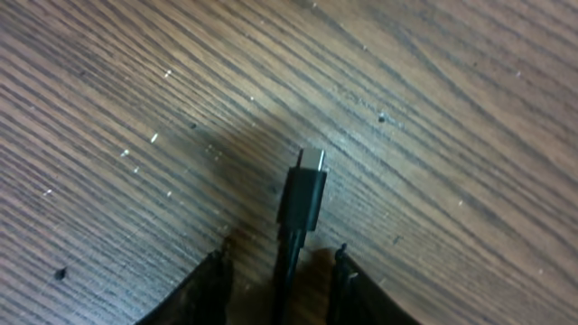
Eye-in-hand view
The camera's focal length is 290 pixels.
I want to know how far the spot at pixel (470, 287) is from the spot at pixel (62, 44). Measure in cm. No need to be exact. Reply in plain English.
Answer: Around 17 cm.
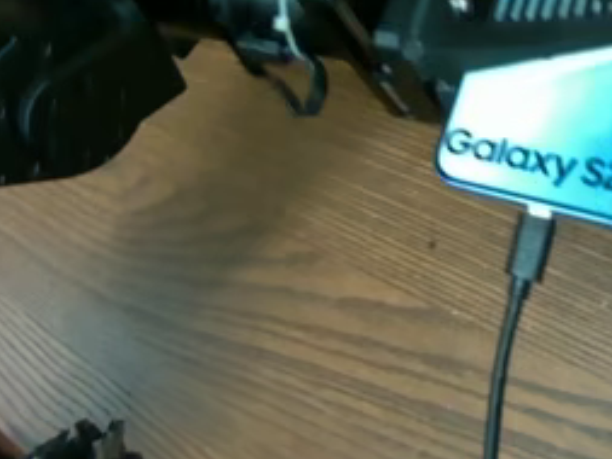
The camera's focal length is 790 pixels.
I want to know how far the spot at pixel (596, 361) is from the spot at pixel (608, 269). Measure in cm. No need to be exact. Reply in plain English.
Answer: Around 4 cm.
